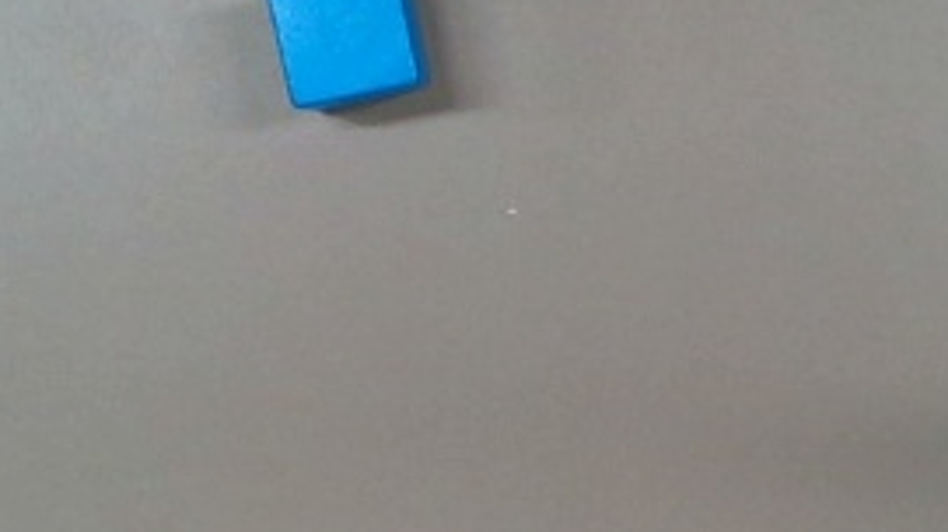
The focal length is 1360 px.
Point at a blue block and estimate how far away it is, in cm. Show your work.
Position in the image: (348, 22)
Edge pixels: (281, 47), (414, 17)
Apparent size = √((414 − 281)² + (47 − 17)²) = 136 px
Physical size ≈ 5.0 cm
Depth = focal length × physical size / apparent size = 1360 × 5.0 / 136 = 50.0 cm
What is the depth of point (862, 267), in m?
0.558
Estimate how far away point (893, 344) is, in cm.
56.1
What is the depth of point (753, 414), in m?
0.564
